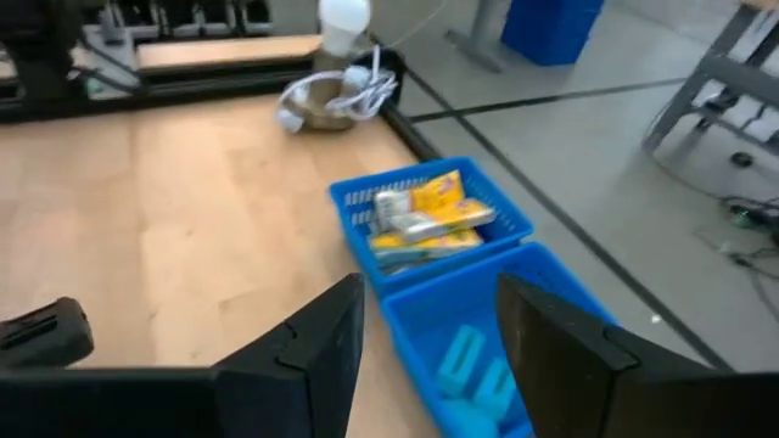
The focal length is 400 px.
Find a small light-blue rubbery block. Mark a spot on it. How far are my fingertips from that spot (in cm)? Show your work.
Where the fingertips would meet: pixel (429, 289), depth ≈ 10.9 cm
Small light-blue rubbery block: pixel (458, 364), depth ≈ 29.0 cm
Ahead = object depth - fingertip depth = 29.0 - 10.9 = 18.1 cm
Right of the fingertips ≈ 3.9 cm
Down from the fingertips ≈ 8.6 cm
Straight-line distance = √(ahead² + right² + down²) = √(18.1² + 3.9² + 8.6²) = 20.4 cm
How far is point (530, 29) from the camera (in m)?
2.881
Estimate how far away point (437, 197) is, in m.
0.371
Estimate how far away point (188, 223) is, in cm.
36.3
